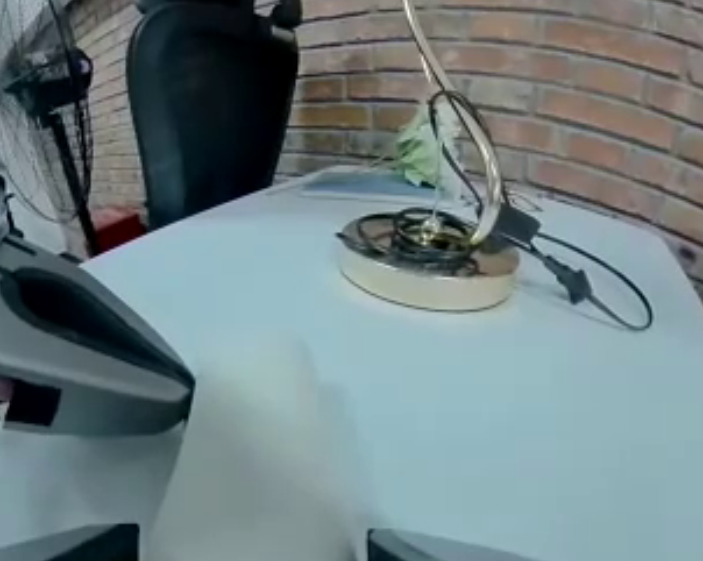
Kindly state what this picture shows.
The picture shows a white table bearing a curved metallic stand with a coiled black cable, viewed from beside gripper parts, with a black chair and a brick wall behind it.
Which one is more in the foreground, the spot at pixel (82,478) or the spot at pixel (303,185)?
The spot at pixel (82,478)
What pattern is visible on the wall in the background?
The wall displays a pattern of rectangular bricks separated by pale mortar lines.
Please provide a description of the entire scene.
A white table occupies most of the view, with a round, shiny metallic base standing on it and a dark cable coiled on top of the base. A black chair stands behind the table in front of a brick wall, and a black fan is partly visible on the left. Grey and black gripper parts appear along the left and lower edges, together with a blurred whitish object in the foreground.
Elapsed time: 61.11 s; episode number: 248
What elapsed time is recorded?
The recorded elapsed time is 61.11 s.
